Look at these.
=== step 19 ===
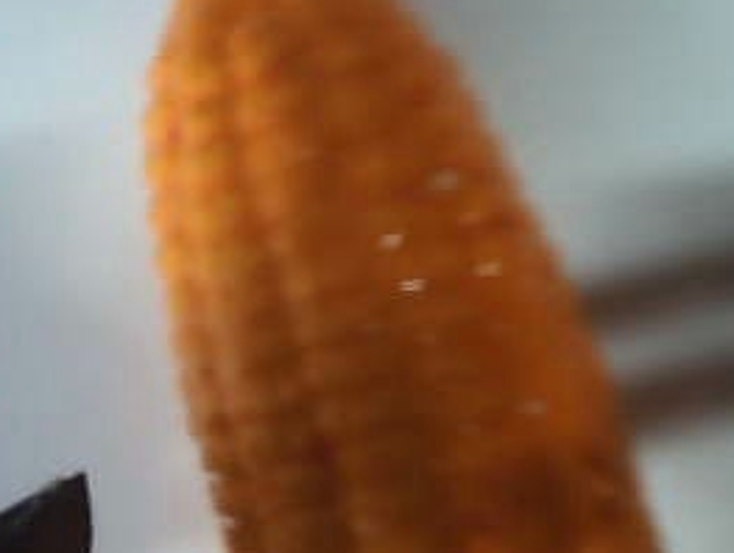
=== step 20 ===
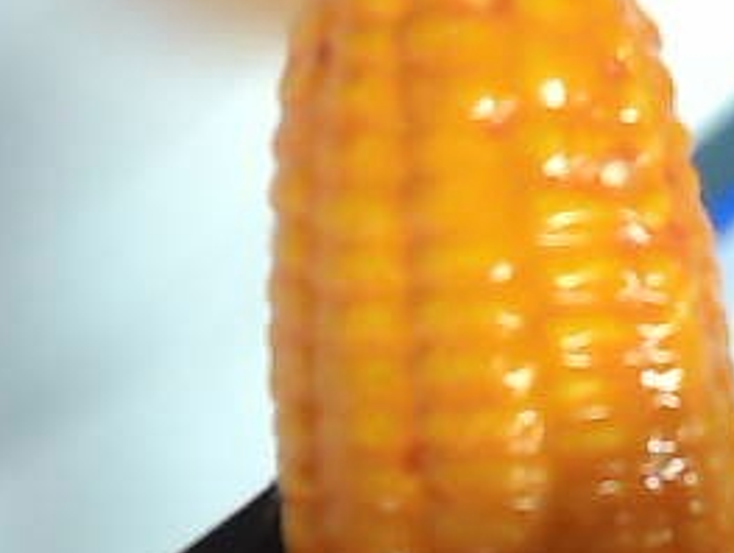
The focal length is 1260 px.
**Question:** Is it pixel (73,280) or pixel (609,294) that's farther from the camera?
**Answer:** Pixel (73,280)

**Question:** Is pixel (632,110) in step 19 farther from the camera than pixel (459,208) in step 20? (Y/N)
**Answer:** Y

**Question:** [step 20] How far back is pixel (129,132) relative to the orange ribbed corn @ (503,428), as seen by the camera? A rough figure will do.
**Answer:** 15 centimeters

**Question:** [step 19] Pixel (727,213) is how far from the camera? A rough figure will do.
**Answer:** 16 centimeters

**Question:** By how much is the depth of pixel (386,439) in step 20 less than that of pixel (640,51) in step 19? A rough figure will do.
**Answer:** 6 centimeters

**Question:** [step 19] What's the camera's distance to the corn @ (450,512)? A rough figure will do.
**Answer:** 10 centimeters

